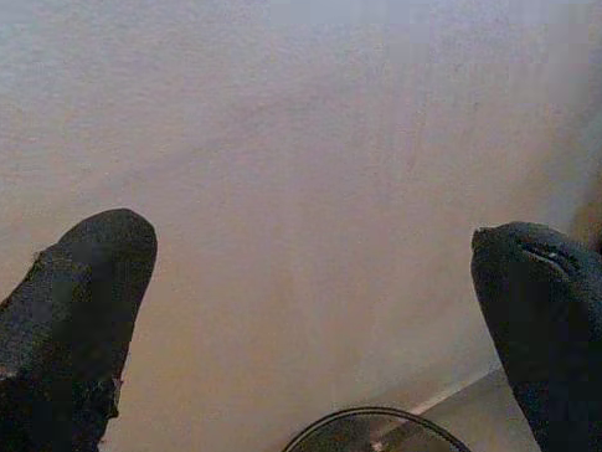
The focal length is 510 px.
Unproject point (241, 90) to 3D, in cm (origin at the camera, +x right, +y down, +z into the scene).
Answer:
(-2.6, -5.9, 22.3)

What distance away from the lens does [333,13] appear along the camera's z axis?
0.22 metres

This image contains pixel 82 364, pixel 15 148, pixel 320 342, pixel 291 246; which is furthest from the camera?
pixel 320 342

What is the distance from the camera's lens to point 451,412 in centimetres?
81.0

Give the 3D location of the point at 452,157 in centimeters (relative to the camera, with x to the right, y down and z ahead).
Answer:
(9.9, -4.5, 34.2)

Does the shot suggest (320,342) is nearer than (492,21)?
No

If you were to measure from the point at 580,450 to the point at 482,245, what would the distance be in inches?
1.53

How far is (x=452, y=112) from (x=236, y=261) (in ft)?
0.51

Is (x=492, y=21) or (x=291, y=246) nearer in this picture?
(x=492, y=21)

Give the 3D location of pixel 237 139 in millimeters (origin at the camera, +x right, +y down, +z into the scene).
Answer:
(-30, -41, 241)

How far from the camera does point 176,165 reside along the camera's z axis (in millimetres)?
234

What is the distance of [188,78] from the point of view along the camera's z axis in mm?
206

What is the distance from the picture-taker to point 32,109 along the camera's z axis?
18.4 cm

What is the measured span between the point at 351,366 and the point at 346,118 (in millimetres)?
312

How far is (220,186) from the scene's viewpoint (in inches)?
10.12

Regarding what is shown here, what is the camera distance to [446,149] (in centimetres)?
33.3

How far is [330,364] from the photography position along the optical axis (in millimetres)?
484

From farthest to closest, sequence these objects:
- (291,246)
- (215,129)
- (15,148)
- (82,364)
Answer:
(291,246) > (215,129) > (15,148) > (82,364)

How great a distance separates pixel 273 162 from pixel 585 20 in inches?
8.23

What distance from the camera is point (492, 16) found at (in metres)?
0.27

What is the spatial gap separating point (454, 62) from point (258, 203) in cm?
13.1

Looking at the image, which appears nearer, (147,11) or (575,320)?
(575,320)

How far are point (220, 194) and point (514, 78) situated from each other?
195mm
